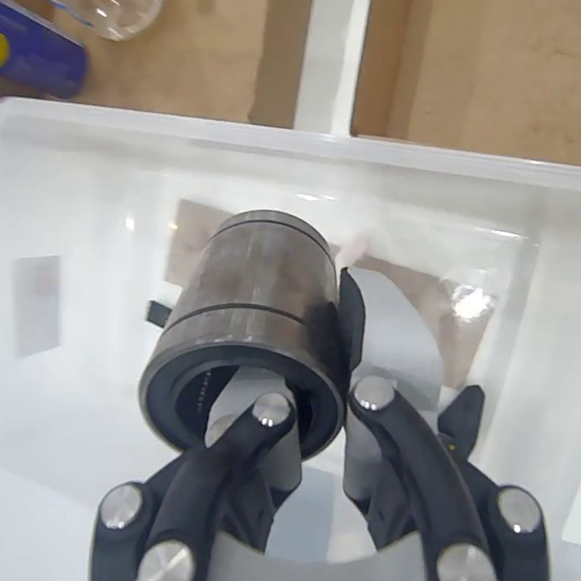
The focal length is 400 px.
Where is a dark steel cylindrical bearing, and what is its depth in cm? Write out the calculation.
Pixel: (257, 302)
Endpoints: (167, 325), (339, 338)
Size in pixels = sqrt((339 - 167)**2 + (338 - 325)**2) = 172 px
Real size ~ 4.6 cm
Depth = focal length * real size / size in pixels = 400 * 4.6 / 172 = 10.7 cm
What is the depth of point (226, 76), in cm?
24.7
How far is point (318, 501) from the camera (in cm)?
26.3
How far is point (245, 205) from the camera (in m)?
0.256
